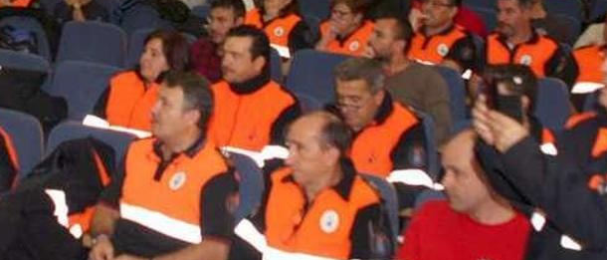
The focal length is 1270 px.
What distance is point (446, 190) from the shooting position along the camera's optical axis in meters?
3.50

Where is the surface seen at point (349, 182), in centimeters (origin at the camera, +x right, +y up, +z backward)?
(13, -15, -375)

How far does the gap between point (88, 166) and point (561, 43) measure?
4.06m

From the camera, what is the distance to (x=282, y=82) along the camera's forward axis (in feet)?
21.4

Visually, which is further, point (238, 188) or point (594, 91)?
point (594, 91)

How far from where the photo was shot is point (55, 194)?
4282mm

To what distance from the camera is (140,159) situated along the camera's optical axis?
4174 millimetres

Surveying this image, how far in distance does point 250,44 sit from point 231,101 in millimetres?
255

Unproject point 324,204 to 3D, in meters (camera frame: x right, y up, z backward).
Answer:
(0.06, -0.22, -3.72)

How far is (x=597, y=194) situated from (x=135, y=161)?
176cm

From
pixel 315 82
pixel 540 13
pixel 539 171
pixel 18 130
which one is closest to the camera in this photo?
pixel 539 171

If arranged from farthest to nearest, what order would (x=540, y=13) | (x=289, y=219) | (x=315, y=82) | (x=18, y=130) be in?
1. (x=540, y=13)
2. (x=315, y=82)
3. (x=18, y=130)
4. (x=289, y=219)

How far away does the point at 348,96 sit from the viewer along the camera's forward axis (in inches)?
180

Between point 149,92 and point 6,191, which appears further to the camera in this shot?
point 149,92

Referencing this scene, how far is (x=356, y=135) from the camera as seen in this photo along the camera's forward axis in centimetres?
472

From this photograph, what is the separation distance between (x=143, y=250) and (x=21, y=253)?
0.44 m

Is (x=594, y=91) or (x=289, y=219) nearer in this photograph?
(x=289, y=219)

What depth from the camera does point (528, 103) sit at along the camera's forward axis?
3.80m

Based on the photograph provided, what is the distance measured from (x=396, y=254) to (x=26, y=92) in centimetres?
253

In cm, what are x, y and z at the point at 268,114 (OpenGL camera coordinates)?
(-14, 6, -514)

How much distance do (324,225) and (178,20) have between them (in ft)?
13.0

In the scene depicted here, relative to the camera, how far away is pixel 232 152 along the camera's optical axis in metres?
4.57

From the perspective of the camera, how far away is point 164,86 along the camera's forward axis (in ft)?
13.5
